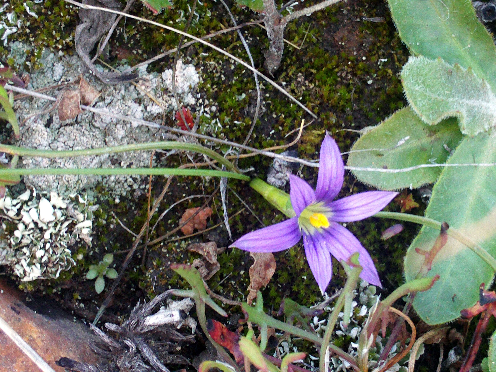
1. Determine the physical width of the brown dead leaf seen at (260, 273).
0.4 cm
2. real length of the brown dead leaf seen at (260, 273)?
1.0 cm
3. gripper aperture needed for the reddish plant fragment seen at (433, 251)?
0.4 cm
4. Tell me how wide the fuzzy green leaf seen at (404, 153) is.
1.4 cm
5. open gripper how much for the purple petal seen at (271, 237)?
0.4 cm
